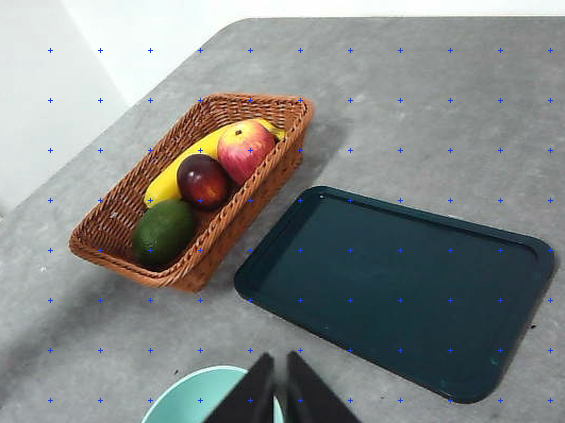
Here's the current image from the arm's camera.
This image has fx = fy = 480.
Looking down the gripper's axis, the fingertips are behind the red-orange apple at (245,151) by 0.439 m.
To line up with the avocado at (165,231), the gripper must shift left.
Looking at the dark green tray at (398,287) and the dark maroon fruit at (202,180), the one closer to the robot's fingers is the dark green tray.
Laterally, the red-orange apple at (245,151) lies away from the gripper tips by 0.036 m to the left.
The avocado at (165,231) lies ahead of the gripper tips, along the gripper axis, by 0.386 m.
